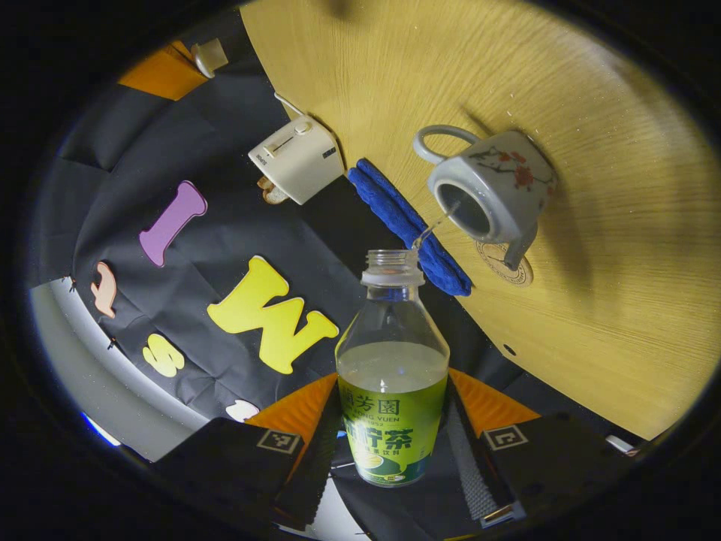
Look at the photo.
Prompt: Now find how far the surface at (199, 340) is from the surface at (294, 358). Reply in plain English.
Response: Between the surface at (294, 358) and the surface at (199, 340), the distance is 366 millimeters.

Prompt: What's the distance to the surface at (342, 141) from the camera position? Reply in plain English.
Response: The distance between the camera and the surface at (342, 141) comes out to 398 millimeters.

Prompt: depth check: the surface at (199, 340) beyond the surface at (489, 422)? Answer yes or no.
Response: yes

